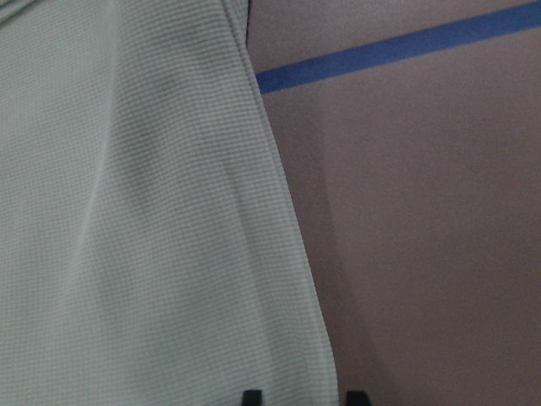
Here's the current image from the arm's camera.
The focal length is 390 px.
Input: Is it more than 20 centimetres from the camera to point (386,238)?
Output: no
Input: I'm trying to figure out how much farther back point (24,386) is than point (500,110). Any idea?
Output: approx. 3 centimetres
Input: Range to point (84,213)?
Output: approx. 18 centimetres
Input: How far from the camera would you say point (423,208) is?
Output: approx. 16 centimetres
Input: Distance, point (84,213) to point (500,110)?
Output: approx. 18 centimetres
Input: Looking at this photo, what's the depth of point (224,183)?
Output: approx. 16 centimetres
Input: What is the distance between the camera and point (324,302)?
Output: approx. 17 centimetres
